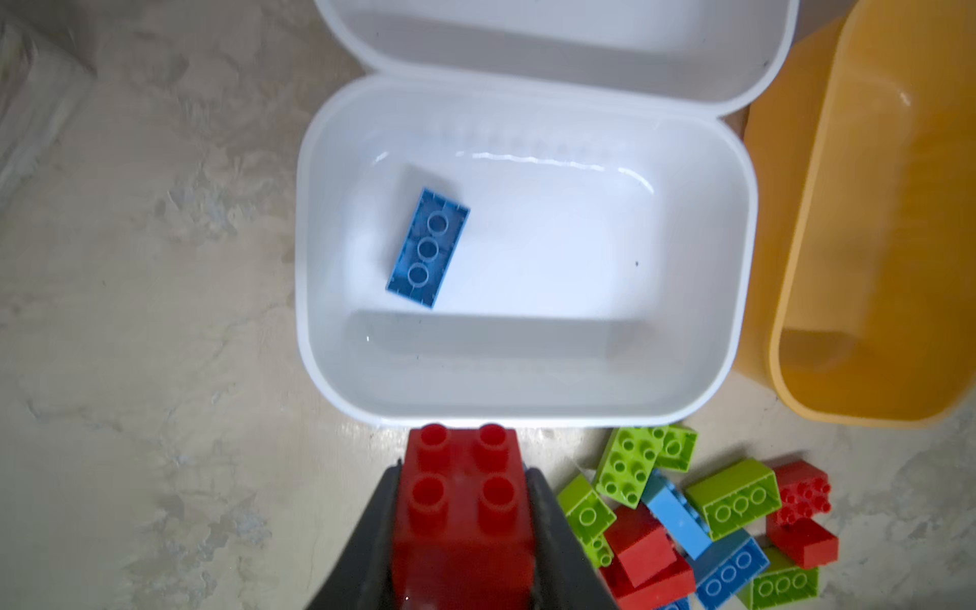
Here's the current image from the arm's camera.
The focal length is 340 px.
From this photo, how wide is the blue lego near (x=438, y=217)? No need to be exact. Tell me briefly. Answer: The blue lego near (x=438, y=217) is approximately 3 cm in width.
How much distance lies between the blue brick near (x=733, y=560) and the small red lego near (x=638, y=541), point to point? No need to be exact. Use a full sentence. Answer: The Euclidean distance from the blue brick near (x=733, y=560) to the small red lego near (x=638, y=541) measures 10 cm.
